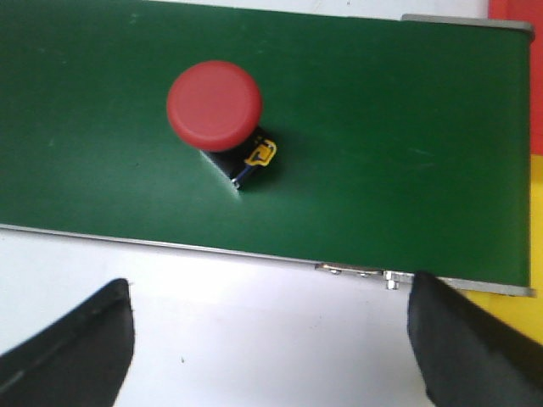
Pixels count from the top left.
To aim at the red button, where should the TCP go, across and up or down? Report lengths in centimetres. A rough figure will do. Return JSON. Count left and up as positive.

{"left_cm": 3, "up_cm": 5}

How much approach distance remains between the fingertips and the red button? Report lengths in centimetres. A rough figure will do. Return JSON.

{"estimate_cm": 7}

